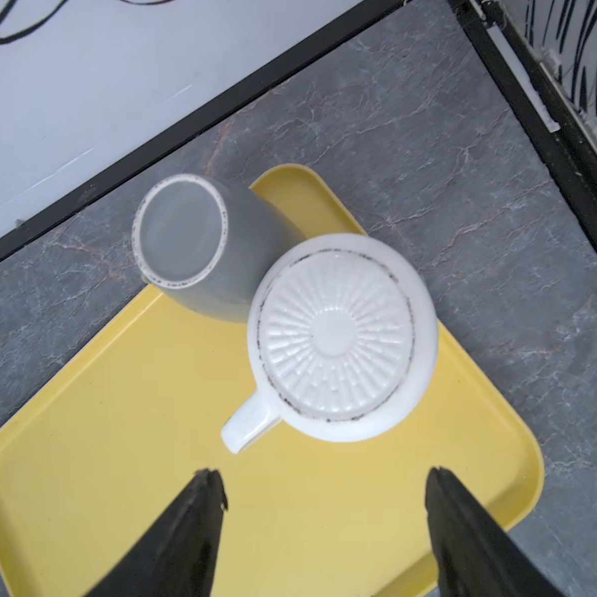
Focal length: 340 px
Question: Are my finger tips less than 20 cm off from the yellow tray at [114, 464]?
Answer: no

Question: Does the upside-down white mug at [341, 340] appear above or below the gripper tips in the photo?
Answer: above

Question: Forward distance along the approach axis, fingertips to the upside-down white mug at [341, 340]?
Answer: approx. 65 mm

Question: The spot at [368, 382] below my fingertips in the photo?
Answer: no

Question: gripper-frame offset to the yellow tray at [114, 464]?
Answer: 164 mm to the left, 147 mm down, 122 mm forward

